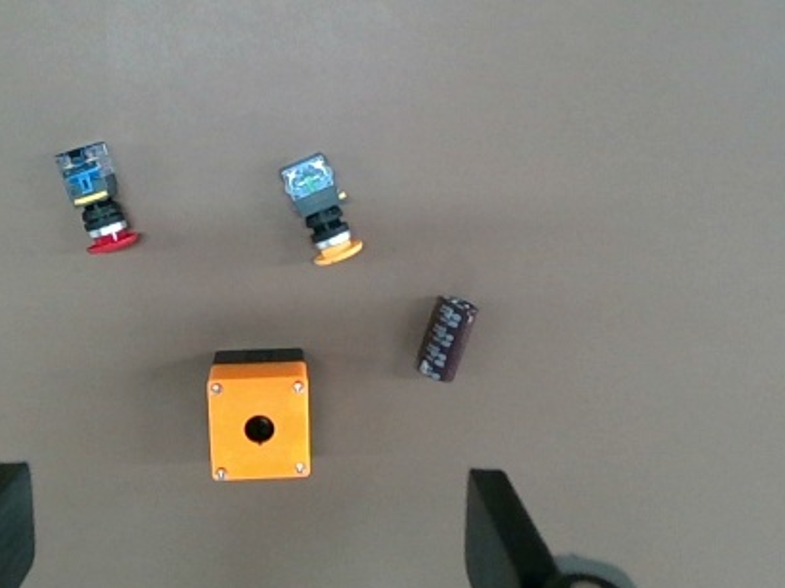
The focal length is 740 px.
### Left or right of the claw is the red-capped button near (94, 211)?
Aligning the TCP with the red-capped button near (94, 211) requires a shift to the left.

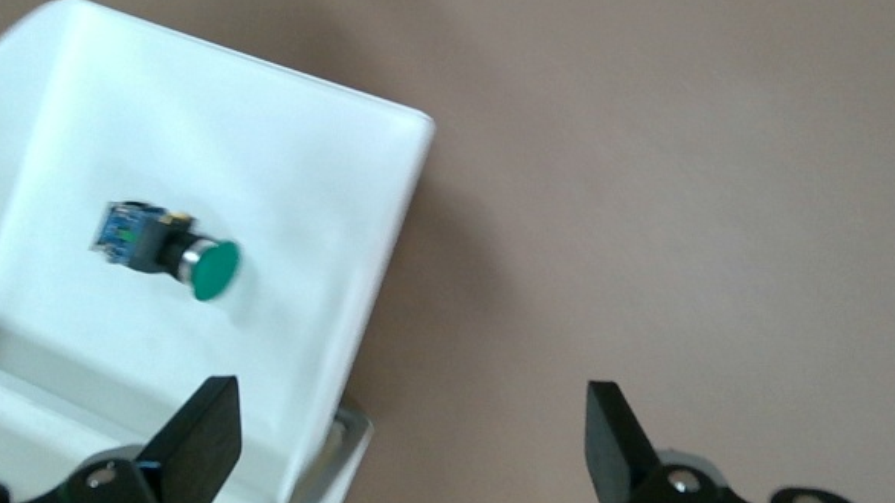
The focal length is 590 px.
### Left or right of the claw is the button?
Aligning the TCP with the button requires a shift to the left.

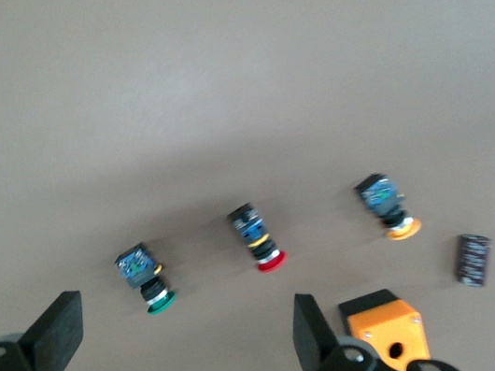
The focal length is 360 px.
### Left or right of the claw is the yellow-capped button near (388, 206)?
Aligning the TCP with the yellow-capped button near (388, 206) requires a shift to the right.

